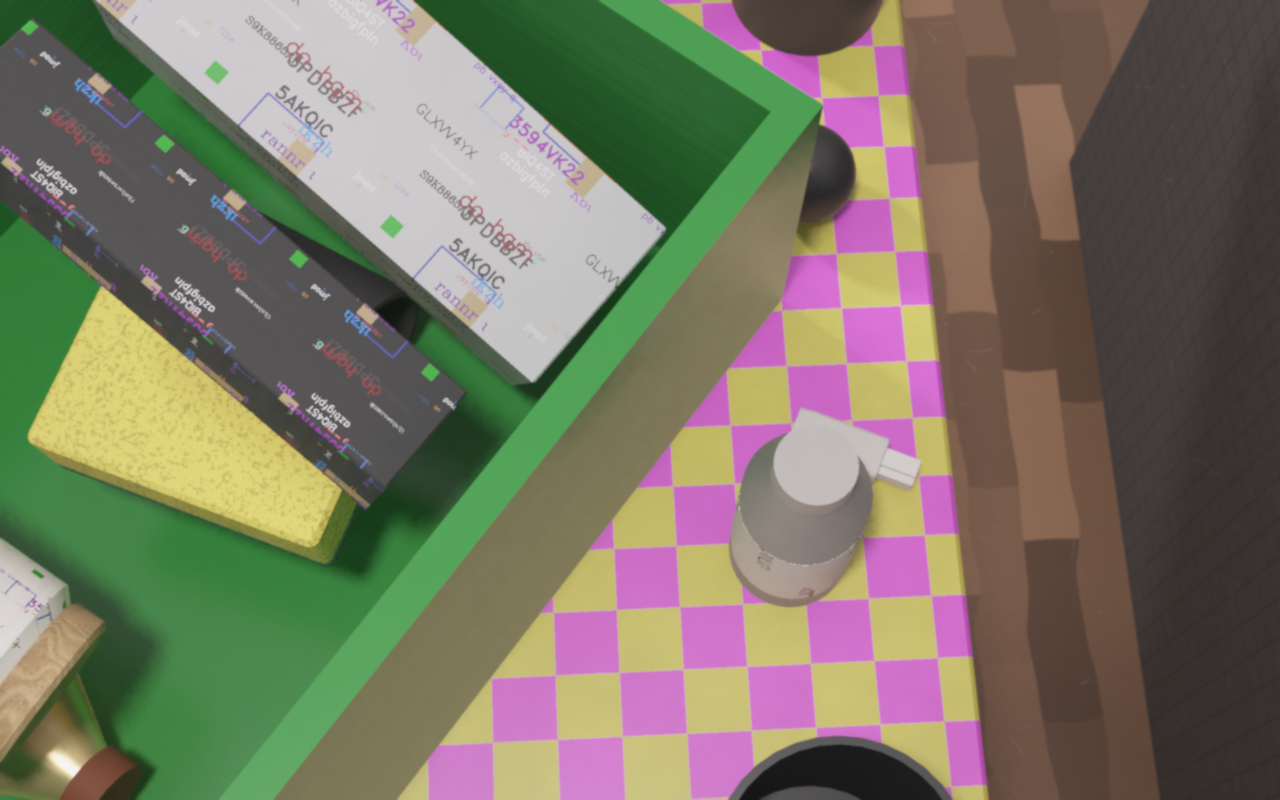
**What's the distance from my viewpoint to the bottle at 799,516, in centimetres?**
65.8 cm.

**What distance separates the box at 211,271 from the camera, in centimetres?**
61.1 cm.

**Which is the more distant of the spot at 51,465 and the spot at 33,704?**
The spot at 51,465.

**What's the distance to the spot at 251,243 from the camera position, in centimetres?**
61.8 cm.

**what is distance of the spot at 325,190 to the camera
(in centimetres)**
64.6 cm.

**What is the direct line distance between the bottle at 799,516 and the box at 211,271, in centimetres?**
22.1 cm.

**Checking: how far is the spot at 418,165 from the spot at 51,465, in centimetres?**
22.5 cm.

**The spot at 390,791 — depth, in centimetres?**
69.5 cm.

